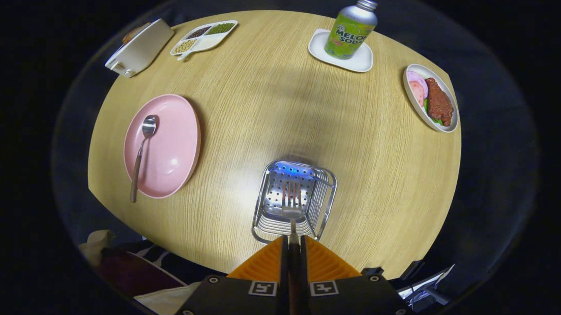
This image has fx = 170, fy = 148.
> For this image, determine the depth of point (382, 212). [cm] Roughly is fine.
It's 25 cm away.
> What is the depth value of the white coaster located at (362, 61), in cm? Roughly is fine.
I'd say 26 cm.
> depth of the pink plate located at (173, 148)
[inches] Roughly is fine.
Roughly 10 in.
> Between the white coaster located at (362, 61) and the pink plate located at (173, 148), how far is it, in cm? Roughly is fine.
Close to 42 cm.
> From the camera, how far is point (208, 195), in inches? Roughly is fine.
The camera is 10 in from point (208, 195).
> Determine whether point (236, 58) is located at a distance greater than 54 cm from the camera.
No.
